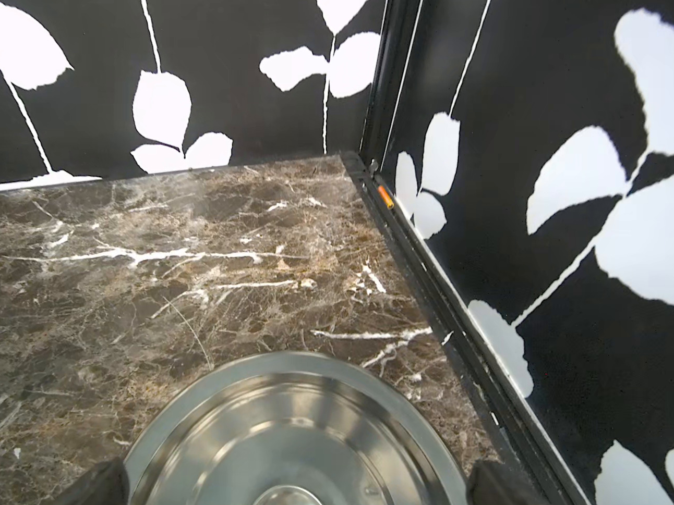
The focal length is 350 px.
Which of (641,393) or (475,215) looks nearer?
(641,393)

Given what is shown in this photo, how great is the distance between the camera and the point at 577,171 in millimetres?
301

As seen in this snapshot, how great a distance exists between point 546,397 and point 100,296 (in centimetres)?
43.8

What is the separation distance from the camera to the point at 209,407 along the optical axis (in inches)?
10.60

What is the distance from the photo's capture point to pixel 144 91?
0.42m

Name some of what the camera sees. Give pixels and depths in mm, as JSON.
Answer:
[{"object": "lid", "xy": [208, 441], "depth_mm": 251}]

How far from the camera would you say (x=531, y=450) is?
33.0 cm

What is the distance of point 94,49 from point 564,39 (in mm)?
455

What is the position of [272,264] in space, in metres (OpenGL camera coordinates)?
(-0.073, -0.013, -0.380)

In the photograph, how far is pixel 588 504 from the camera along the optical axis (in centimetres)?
31.5

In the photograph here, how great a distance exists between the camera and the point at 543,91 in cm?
31.9

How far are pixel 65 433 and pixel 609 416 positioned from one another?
1.391 feet

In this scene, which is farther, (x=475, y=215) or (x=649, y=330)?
(x=475, y=215)

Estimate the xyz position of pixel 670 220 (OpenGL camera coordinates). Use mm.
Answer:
(206, 18, -251)

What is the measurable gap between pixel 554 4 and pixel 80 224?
0.49 m

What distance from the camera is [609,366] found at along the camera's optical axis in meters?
0.29

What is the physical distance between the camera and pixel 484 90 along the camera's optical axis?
37.5 centimetres
